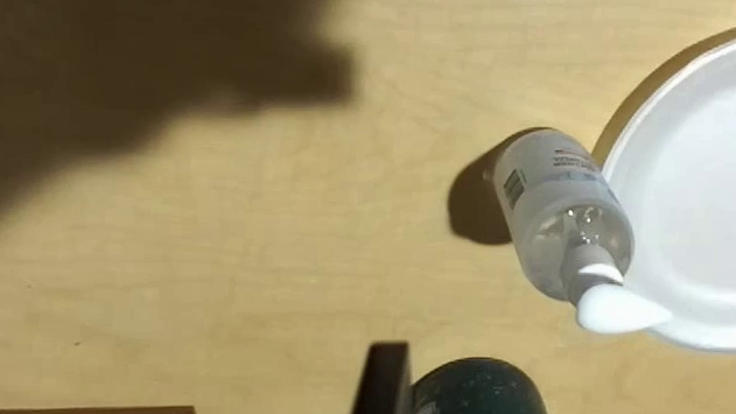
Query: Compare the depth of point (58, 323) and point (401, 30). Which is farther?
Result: point (58, 323)
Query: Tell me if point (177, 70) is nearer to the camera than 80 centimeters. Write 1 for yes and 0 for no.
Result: 1
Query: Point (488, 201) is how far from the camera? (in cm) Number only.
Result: 50.5
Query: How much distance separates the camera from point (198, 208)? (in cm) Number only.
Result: 50.2
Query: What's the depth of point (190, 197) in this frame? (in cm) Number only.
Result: 49.9
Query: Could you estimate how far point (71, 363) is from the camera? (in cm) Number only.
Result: 54.7
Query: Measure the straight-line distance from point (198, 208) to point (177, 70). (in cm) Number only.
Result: 8.0
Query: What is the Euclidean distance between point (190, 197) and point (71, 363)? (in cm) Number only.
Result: 13.9
